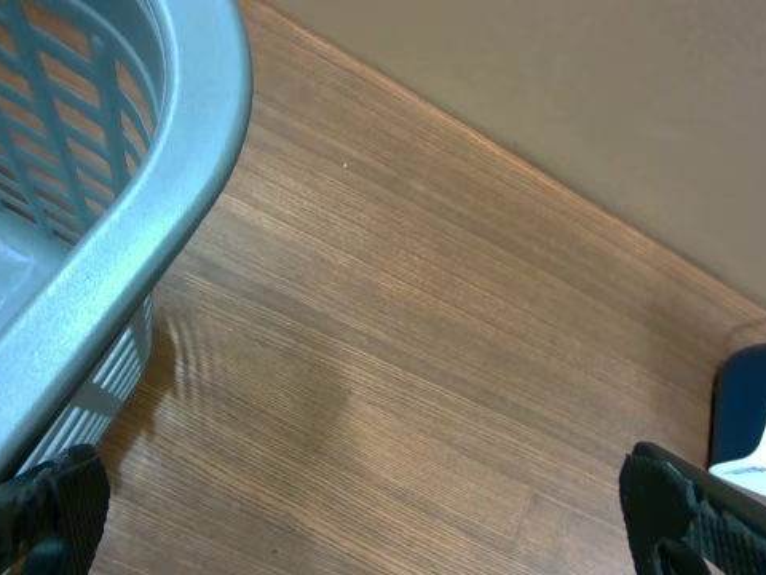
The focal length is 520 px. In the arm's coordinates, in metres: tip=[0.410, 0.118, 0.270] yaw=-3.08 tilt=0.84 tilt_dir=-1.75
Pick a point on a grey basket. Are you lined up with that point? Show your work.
Grey basket: at (51, 111)
Going straight down, the gripper lands at: (259, 477)
Error right in the picture ≈ -0.107 m
Error up in the picture ≈ 0.138 m
Picture right, in the arm's axes = (cos(yaw), sin(yaw)) = (cos(-3.08), sin(-3.08)) = (-0.998, -0.062)
Picture up, in the arm's axes = (-sin(yaw), cos(yaw)) = (0.062, -0.998)
Move = error right · picture right + error up · picture up = -0.107 · (-0.998, -0.062) + 0.138 · (0.062, -0.998) = (0.115, -0.131) m
Goal = tip + move = (0.410, 0.118) + (0.115, -0.131) = (0.525, -0.013) m
Length of the move = √(0.115² + (-0.131)²) = 0.174 m
Lined up (within 0.02 m)? 0.174 ≥ 0.02, so no
